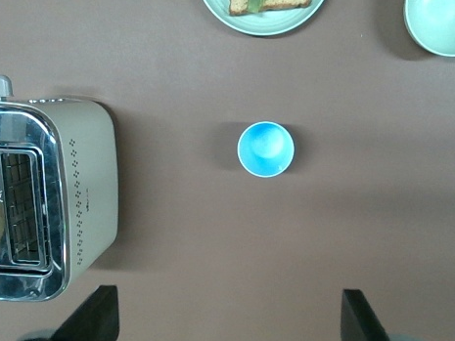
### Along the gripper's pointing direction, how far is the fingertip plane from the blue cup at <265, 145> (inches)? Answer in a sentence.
The blue cup at <265, 145> lies ahead of the gripper tips, along the gripper axis, by 17.2 in.

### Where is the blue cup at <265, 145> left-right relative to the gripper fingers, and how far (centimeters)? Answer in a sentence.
With respect to the gripper tips, the lateral displacement of the blue cup at <265, 145> is 2.7 cm right.

